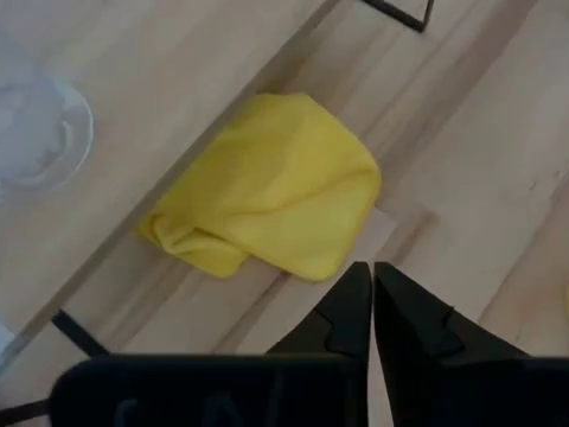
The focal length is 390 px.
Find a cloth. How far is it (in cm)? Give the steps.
Position in the image: (273, 198)
Endpoints: (213, 275), (344, 125)
Apparent size = sqrt((344 - 213)^2 + (275 - 125)^2) = 199 px
True size: about 16.6 cm
Distance from the camera = focal length * true size / apparent size = 390 * 16.6 / 199 = 32.5 cm
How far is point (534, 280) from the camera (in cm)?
30.1
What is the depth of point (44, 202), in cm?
17.6
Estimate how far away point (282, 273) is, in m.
0.31
